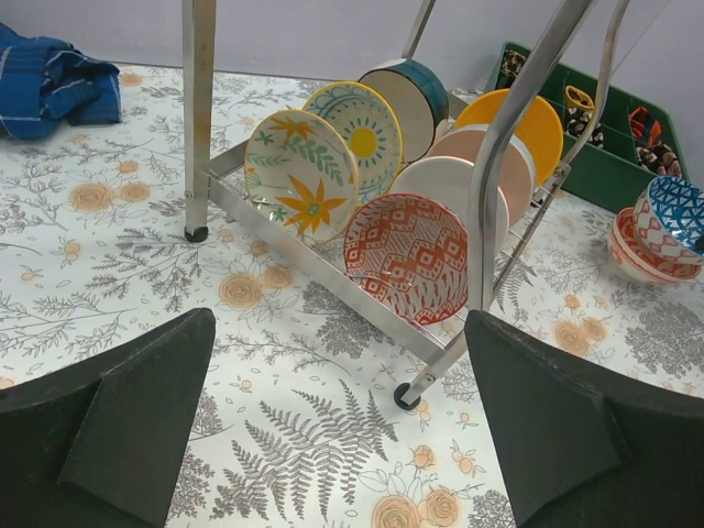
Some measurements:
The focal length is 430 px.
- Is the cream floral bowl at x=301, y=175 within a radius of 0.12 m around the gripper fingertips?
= No.
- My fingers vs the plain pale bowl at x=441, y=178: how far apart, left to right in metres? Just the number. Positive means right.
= 0.088
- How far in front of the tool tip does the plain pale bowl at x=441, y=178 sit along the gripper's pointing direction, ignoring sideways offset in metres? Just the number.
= 0.226
